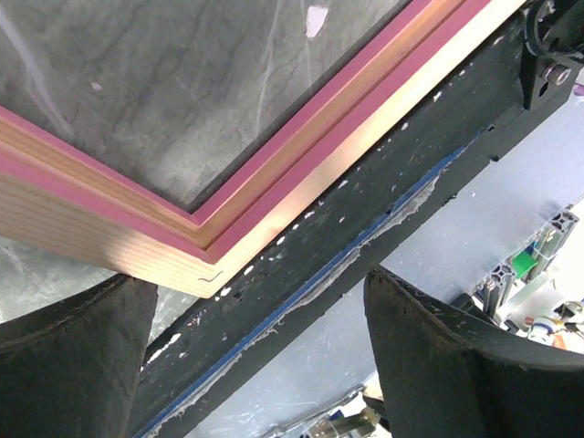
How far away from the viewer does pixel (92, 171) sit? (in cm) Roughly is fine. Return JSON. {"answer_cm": 11}
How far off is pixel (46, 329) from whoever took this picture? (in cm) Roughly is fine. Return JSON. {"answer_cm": 8}
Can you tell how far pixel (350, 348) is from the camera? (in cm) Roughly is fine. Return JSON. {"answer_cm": 42}
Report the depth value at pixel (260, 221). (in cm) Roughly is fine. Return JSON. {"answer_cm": 15}
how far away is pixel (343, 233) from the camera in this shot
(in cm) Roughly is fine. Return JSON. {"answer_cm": 23}
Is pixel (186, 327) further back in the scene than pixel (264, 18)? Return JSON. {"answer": true}
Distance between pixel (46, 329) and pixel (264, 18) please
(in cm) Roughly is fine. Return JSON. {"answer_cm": 10}
